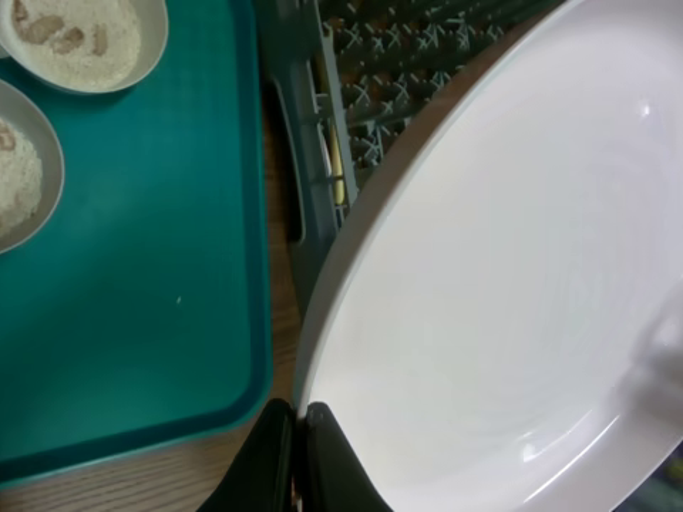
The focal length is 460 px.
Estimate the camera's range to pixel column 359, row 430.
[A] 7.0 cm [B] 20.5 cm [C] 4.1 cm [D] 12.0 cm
D
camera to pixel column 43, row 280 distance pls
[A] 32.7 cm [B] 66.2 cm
A
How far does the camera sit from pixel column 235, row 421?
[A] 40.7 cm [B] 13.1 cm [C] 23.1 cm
A
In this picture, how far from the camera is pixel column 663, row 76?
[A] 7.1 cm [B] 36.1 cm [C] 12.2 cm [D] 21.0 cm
C
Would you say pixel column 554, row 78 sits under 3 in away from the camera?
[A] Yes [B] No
B
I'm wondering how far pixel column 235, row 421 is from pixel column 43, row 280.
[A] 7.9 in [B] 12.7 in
A
